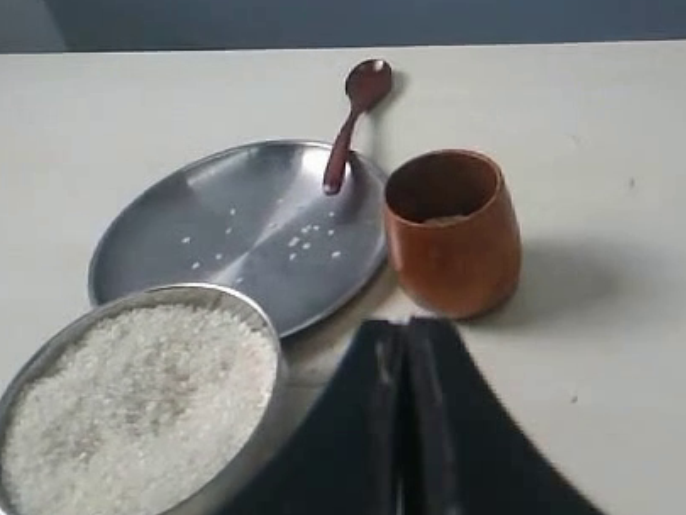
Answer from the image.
[request] Which is further into the scene, the plate located at (243, 219) or the cup located at (470, 266)?
1) the cup
2) the plate
[reply] 2
[request] Hey, how wide's the cup located at (470, 266)?
1) 0.110 m
2) 0.070 m
[reply] 2
[request] Give me the range from the camera to the spoon located at (368, 87).
1) 0.471 m
2) 0.672 m
3) 0.330 m
[reply] 2
[request] How far do you reckon the cup located at (470, 266) is from the plate located at (243, 219)?
1) 0.206 m
2) 0.098 m
[reply] 1
